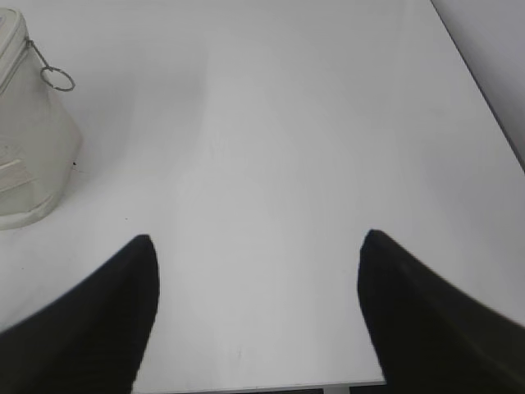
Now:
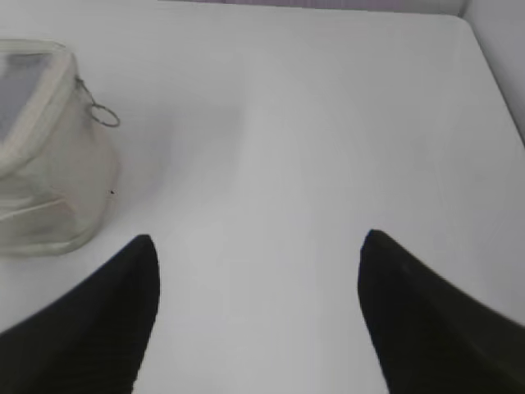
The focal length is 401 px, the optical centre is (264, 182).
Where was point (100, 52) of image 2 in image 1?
[55, 37]
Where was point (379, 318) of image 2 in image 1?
on the gripper
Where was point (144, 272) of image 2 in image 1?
on the gripper
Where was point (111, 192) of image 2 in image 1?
[74, 163]
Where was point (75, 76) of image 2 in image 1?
[25, 37]
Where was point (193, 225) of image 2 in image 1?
[158, 190]
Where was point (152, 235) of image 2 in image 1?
[117, 202]
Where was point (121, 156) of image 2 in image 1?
[82, 131]
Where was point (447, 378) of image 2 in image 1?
on the gripper
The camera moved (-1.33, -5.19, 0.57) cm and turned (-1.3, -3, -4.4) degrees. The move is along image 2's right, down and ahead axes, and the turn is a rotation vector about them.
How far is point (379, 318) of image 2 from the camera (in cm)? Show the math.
Same point in image 1: it moves with the camera, so can't triangulate
Estimated depth ≈ 10.6 cm
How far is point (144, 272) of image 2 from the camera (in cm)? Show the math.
Same point in image 1: it moves with the camera, so can't triangulate
Estimated depth ≈ 10.7 cm
